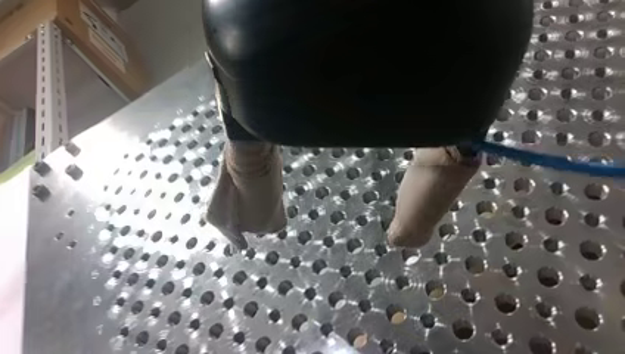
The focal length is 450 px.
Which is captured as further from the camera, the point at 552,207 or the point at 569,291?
the point at 552,207

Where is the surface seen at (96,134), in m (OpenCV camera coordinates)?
(-0.177, -0.045, 0.361)

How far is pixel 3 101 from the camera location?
51.52 inches

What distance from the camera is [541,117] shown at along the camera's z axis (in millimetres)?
221

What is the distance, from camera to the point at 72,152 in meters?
0.35

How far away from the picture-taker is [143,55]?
1798 millimetres

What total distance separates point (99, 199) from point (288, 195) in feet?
0.48

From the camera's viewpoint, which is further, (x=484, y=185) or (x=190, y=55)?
(x=190, y=55)

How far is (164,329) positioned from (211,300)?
28mm

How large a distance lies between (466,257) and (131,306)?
0.18 metres

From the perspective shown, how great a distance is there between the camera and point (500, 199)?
20.5 centimetres

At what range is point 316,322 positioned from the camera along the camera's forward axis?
8.00 inches

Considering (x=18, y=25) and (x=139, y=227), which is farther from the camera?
(x=18, y=25)

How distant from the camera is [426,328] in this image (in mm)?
184

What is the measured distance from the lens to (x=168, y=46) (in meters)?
1.77

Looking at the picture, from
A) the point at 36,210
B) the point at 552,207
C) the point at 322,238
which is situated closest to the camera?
the point at 552,207

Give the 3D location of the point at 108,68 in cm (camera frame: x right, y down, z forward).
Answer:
(-64.3, -37.6, 138.1)

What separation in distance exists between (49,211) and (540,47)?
338 mm

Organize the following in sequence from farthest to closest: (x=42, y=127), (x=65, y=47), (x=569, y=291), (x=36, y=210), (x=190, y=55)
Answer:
(x=190, y=55) → (x=65, y=47) → (x=42, y=127) → (x=36, y=210) → (x=569, y=291)

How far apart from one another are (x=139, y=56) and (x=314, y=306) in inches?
70.27

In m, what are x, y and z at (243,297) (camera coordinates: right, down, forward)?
(-0.037, 0.053, 0.225)

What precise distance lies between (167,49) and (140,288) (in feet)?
5.58

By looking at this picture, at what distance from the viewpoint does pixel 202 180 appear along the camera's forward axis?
0.28 m
